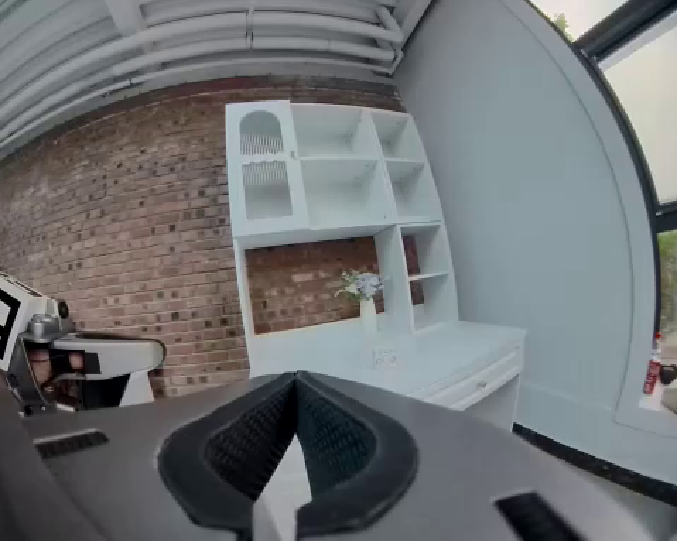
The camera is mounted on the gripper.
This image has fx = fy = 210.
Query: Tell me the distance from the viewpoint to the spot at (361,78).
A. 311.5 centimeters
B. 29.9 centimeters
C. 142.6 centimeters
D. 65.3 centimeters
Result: C.
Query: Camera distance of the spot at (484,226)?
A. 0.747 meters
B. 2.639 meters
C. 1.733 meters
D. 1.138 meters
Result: D.
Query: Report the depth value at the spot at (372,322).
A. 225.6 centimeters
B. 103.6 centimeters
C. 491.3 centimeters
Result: B.
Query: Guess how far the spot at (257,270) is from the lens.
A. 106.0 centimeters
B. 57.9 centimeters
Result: A.
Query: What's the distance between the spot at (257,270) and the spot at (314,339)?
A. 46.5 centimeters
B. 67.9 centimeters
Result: A.
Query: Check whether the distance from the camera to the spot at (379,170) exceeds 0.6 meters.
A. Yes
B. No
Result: A.
